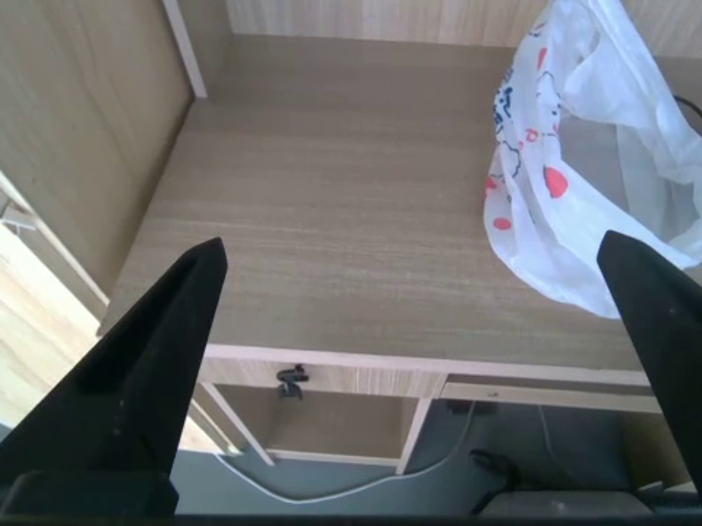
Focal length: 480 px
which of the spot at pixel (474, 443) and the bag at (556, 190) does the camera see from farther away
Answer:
spot at pixel (474, 443)
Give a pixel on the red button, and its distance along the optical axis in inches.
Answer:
Not in this picture
